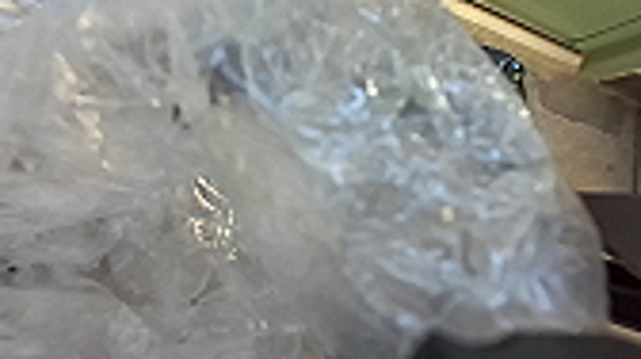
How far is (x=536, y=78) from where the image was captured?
1.03 meters

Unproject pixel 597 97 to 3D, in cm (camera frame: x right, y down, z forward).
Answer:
(96.0, -28.6, 119.8)

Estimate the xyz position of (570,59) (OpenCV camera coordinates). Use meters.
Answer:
(0.819, -0.395, 1.131)

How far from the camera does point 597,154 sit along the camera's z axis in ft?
3.90

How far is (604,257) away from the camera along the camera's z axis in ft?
0.33

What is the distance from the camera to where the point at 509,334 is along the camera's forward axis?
66 millimetres

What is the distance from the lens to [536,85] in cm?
103.3

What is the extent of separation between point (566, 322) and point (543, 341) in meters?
0.04

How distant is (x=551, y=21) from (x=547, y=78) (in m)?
0.17

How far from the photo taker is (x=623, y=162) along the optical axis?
1.23 metres

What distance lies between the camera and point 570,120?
1.14 meters

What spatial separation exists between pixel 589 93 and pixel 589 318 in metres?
1.42

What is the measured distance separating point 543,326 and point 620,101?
5.289 ft

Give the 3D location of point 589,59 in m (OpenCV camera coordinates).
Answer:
(0.892, -0.400, 1.145)

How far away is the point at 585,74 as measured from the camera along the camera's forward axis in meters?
1.15

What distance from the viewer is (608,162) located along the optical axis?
1.20 m
